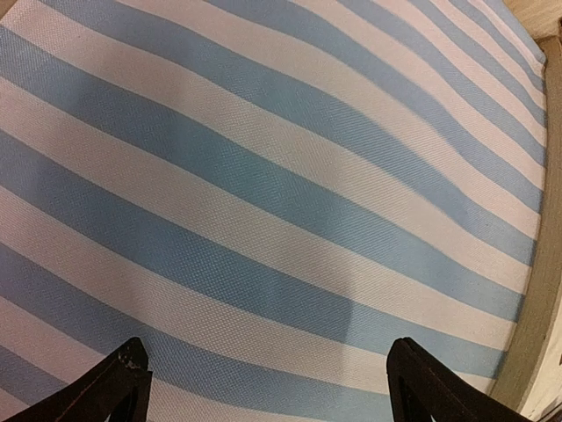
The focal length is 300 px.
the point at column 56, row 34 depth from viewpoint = 9 cm
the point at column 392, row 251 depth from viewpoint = 13 cm
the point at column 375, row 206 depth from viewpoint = 13 cm
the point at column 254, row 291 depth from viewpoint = 11 cm
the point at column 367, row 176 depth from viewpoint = 13 cm
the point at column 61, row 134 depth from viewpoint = 9 cm
